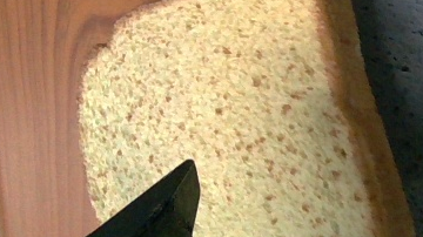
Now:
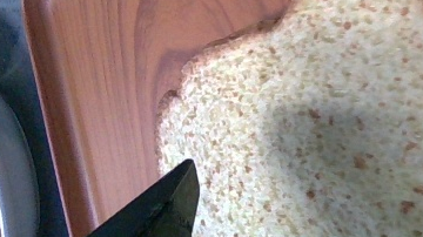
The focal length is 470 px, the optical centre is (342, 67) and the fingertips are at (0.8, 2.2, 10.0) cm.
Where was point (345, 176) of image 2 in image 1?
[245, 93]
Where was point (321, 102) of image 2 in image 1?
[232, 42]
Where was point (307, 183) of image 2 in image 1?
[216, 103]
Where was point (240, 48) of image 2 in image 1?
[171, 5]
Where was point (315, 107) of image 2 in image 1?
[227, 45]
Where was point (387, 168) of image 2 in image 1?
[275, 84]
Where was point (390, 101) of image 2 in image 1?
[280, 38]
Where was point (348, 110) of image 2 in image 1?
[251, 46]
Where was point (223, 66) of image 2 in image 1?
[155, 19]
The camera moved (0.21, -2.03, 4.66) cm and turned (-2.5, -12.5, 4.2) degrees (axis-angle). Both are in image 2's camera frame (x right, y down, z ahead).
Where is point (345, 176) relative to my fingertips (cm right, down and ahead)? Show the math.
In image 1: (245, 93)
Lens distortion: small
Without the rotation = (245, 93) rotated by (2.5, 12.5, -4.2) degrees = (350, 75)
Parallax in y = 75 - 176 = -101 px
Pixels from centre = 75 - 67 = 8 px
Depth = (focal length * move down - pixels from centre * move ahead) / parallax = (470 * (-2.03) - 8 * 4.66) / (-101) = (-954.1 - 37.28) / (-101) = -991.38 / (-101) = 9.8 cm
Right of the camera = (x - centre x) * depth / focal length = (345 - 342) * 9.8 / 470 = 0.1 cm
Down from the camera = (y - centre y) * depth / focal length = (176 - 67) * 9.8 / 470 = 2.3 cm
From the fingertips = (right, down, depth) - fingertips = (0.1, 2.3, 9.8) - (0.8, 2.2, 10.0) = (-0.7, 0.1, -0.2) cm
If I closed now, would that point be between the fingertips? yes
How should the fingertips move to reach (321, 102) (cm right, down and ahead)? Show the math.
In image 1: (232, 42)
Lens distortion: small
Without the rotation = (232, 42) rotated by (2.5, 12.5, -4.2) degrees = (334, 26)
Parallax in y = 26 - 102 = -76 px
Pixels from centre = 26 - 67 = -41 px
Depth = (focal length * move down - pixels from centre * move ahead) / parallax = (470 * (-2.03) - (-41) * 4.66) / (-76) = (-954.1 - (-191.06)) / (-76) = -763.04 / (-76) = 10.0 cm
Right of the camera = (x - centre x) * depth / focal length = (321 - 342) * 10.0 / 470 = -0.4 cm
Down from the camera = (y - centre y) * depth / focal length = (102 - 67) * 10.0 / 470 = 0.7 cm
From the fingertips = (right, down, depth) - fingertips = (-0.4, 0.7, 10.0) - (0.8, 2.2, 10.0) = (-1.2, -1.5, 0.0) cm
If I closed now, would that point be between the fingertips? maybe
